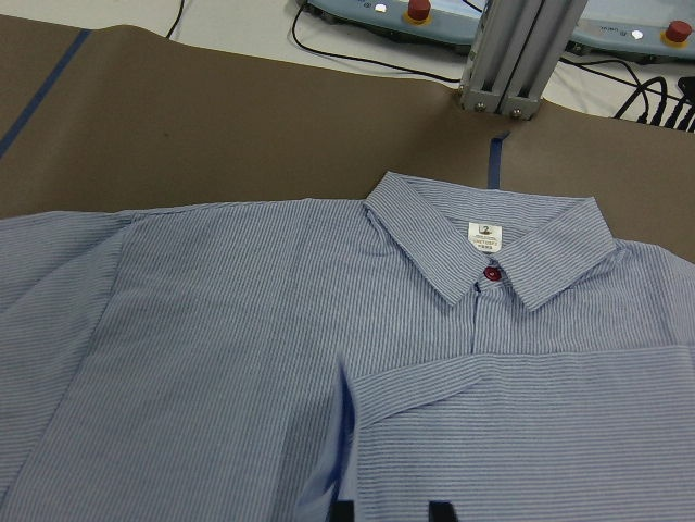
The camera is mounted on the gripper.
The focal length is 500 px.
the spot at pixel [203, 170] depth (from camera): 403 mm
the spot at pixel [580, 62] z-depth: 679 mm
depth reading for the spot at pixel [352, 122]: 443 mm
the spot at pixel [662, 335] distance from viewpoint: 353 mm
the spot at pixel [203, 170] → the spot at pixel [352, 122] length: 136 mm
